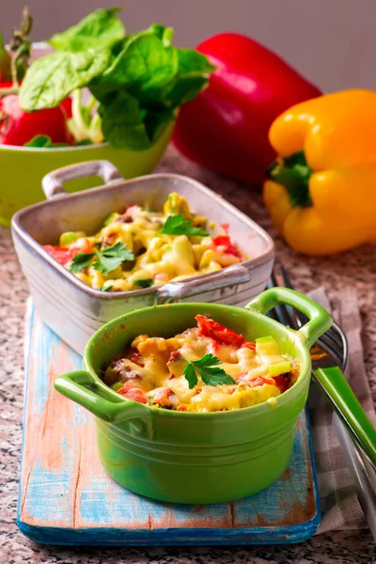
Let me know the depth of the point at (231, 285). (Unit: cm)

Roughly 71.9 cm from the viewpoint.

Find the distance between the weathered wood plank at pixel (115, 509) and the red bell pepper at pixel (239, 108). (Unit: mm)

It's about 455 mm.

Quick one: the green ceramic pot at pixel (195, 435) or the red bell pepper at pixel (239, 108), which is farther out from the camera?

The red bell pepper, by depth.

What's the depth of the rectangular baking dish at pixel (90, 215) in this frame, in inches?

Depth: 31.8 in.

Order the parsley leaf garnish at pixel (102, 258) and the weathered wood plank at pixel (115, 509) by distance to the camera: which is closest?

That would be the weathered wood plank.

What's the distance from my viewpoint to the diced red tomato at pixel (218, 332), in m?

Roughly 0.658 m from the viewpoint.

